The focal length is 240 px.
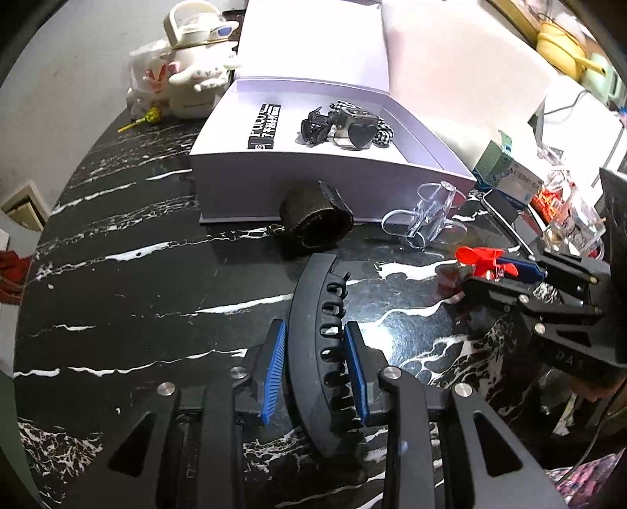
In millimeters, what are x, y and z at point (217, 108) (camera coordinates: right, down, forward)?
(-84, -138, 167)

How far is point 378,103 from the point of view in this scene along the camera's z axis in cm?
29.1

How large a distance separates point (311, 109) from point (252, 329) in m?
0.308

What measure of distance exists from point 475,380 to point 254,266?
171 mm

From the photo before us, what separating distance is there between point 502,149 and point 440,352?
0.290 meters

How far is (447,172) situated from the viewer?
15.3 centimetres

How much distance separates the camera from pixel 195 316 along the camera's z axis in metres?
0.126

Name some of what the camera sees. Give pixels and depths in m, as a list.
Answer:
- red clip (484, 260): 0.143 m
- black marble table (118, 313): 0.115 m

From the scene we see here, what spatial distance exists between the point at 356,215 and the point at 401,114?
19.7 cm

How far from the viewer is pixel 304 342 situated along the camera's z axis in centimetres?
10.9

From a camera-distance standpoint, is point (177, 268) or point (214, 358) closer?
point (214, 358)

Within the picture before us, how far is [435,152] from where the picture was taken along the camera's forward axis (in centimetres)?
21.0

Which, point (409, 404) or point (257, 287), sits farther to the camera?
point (257, 287)

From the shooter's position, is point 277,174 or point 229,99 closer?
point 277,174

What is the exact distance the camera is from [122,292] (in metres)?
0.124

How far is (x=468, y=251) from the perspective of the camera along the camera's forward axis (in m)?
0.149

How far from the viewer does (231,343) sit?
12.1 cm

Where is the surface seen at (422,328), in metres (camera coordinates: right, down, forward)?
(0.072, 0.042, 0.143)
